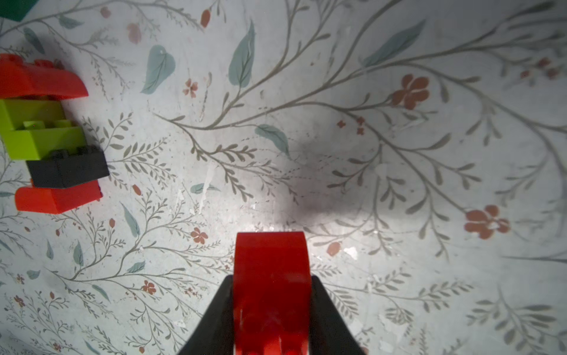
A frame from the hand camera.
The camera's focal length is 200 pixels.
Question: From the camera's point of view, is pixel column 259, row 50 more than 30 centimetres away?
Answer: no

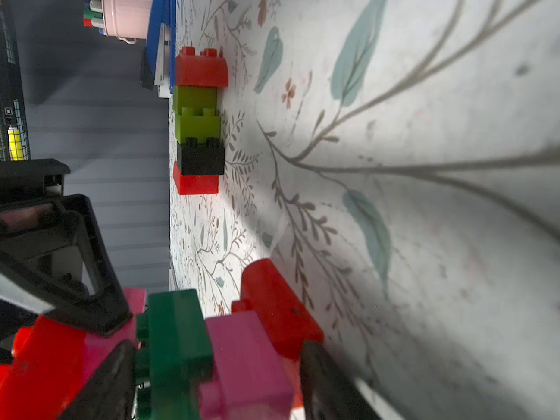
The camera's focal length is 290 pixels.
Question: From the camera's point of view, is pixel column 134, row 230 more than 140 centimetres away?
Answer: no

